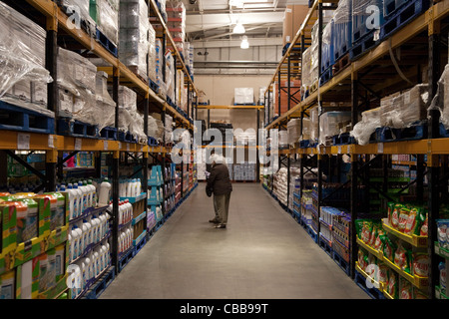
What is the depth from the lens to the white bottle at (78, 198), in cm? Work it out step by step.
Edge pixels: (75, 184), (77, 216)
Real size parallel to the image plane ≈ 30.7 cm
Size in pixels = sqrt((77 - 75)^2 + (216 - 184)^2) = 32 px
Focal length ≈ 350 px
Distance = focal length * real size / size in pixels = 350 * 30.7 / 32 = 335.8 cm
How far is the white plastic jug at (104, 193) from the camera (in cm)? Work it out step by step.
Edge pixels: (106, 181), (102, 206)
Real size parallel to the image plane ≈ 31.9 cm
Size in pixels = sqrt((106 - 102)^2 + (206 - 181)^2) = 25 px
Distance = focal length * real size / size in pixels = 350 * 31.9 / 25 = 446.6 cm
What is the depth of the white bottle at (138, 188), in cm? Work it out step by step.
Edge pixels: (138, 178), (138, 195)
Real size parallel to the image plane ≈ 27.2 cm
Size in pixels = 195 - 178 = 17 px
Distance = focal length * real size / size in pixels = 350 * 27.2 / 17 = 560.0 cm
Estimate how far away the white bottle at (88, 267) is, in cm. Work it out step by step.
Edge pixels: (88, 256), (88, 280)
Real size parallel to the image plane ≈ 23.9 cm
Size in pixels = 280 - 256 = 24 px
Distance = focal length * real size / size in pixels = 350 * 23.9 / 24 = 348.5 cm
